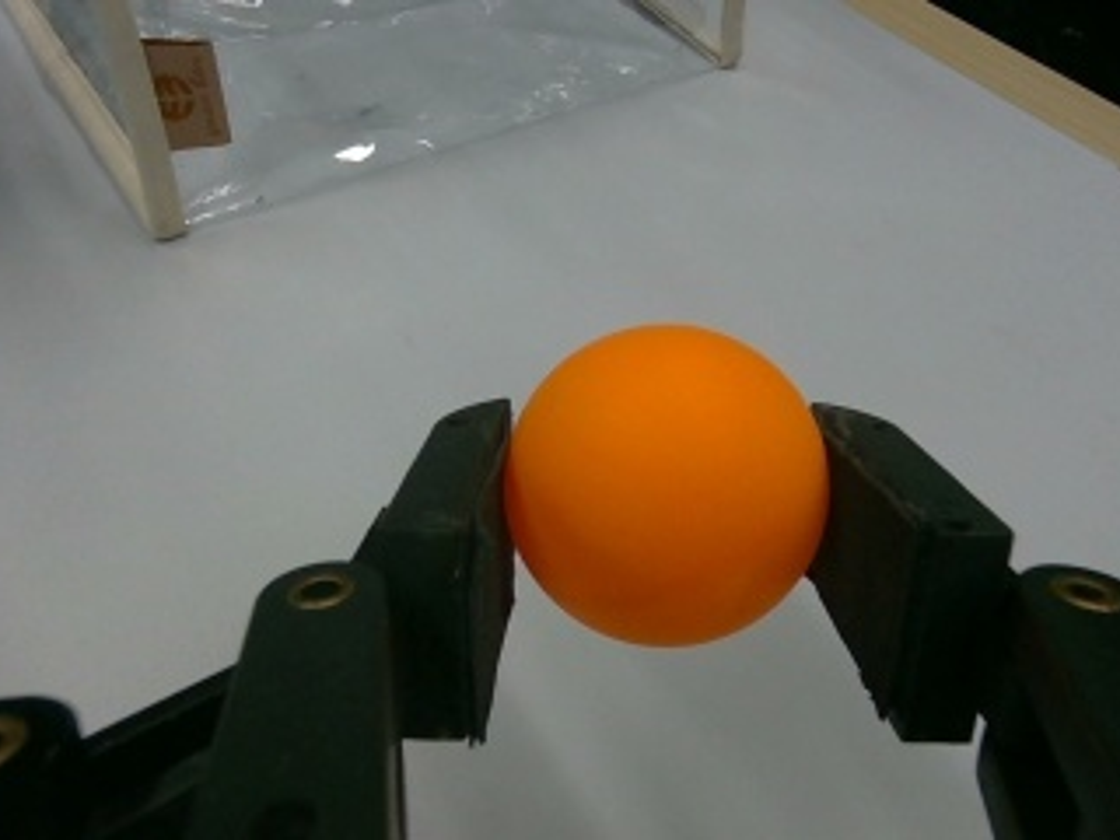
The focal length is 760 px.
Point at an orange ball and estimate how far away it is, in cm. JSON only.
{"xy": [666, 481], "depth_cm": 7.6}
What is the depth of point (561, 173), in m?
0.281
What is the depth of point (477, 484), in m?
0.078
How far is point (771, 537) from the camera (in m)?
0.079
